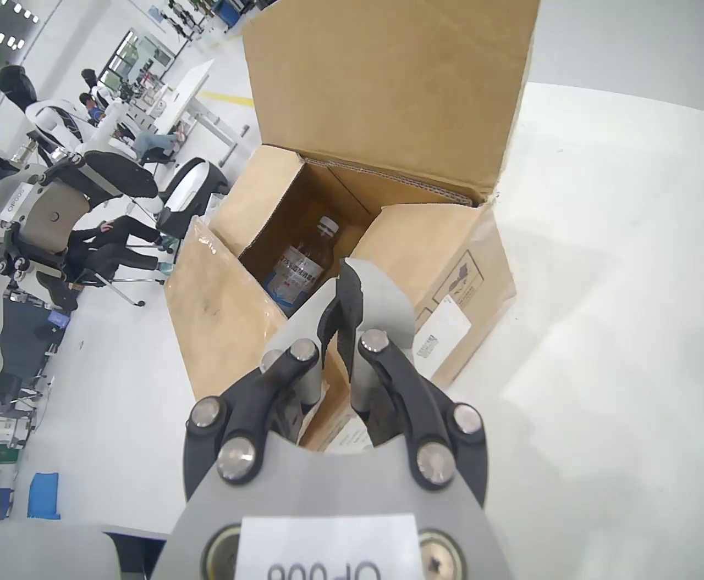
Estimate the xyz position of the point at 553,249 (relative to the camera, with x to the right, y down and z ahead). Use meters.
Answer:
(0.198, -0.029, 0.237)

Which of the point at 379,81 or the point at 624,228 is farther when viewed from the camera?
the point at 624,228

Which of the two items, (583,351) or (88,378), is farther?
(88,378)

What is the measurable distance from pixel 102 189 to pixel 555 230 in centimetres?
41.6

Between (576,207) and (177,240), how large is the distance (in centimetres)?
278.6

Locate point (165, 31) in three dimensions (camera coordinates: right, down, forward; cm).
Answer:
(-328.6, -465.0, 446.4)

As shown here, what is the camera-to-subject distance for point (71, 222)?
0.723 feet

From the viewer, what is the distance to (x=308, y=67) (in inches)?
7.53

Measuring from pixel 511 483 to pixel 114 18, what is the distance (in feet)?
25.296

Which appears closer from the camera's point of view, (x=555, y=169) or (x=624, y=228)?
(x=624, y=228)

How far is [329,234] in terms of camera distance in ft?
1.254

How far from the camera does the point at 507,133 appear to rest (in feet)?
0.379

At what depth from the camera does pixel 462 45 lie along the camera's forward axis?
0.109 m

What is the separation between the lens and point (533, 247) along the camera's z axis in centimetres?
24.7

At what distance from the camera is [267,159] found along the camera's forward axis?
294mm

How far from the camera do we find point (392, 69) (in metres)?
0.140

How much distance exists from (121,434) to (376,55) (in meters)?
2.814
